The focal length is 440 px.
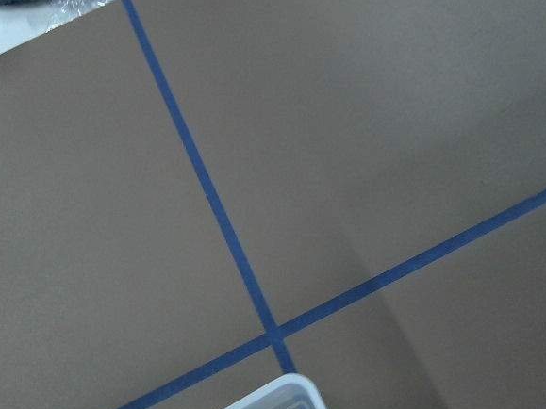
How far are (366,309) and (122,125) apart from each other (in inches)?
11.31

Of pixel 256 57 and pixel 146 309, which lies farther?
pixel 256 57

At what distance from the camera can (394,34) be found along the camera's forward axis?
426mm

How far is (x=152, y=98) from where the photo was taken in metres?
0.439

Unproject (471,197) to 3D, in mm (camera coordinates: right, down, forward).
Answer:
(163, -6, 358)

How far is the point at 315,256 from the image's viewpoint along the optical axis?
0.359 m

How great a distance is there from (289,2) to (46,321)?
1.258 feet

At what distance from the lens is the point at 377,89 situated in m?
0.407

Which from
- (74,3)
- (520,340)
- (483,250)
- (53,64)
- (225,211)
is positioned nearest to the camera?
(520,340)

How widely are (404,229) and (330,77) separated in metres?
0.163

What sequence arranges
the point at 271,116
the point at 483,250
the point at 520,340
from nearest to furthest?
the point at 520,340, the point at 483,250, the point at 271,116

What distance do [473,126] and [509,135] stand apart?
3.0 centimetres

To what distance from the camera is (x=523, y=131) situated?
0.372 metres

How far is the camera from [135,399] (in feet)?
1.113

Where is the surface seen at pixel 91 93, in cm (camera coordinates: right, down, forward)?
(-18.6, -11.3, 45.1)

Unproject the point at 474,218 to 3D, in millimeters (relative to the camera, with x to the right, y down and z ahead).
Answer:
(163, 11, 352)

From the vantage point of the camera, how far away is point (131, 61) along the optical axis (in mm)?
459

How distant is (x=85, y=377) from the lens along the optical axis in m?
0.350

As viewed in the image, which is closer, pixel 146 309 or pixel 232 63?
pixel 146 309

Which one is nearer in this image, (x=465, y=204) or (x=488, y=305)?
(x=488, y=305)

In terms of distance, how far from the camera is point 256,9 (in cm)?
46.0

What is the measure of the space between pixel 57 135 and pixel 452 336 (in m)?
0.402

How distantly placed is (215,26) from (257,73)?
0.253ft
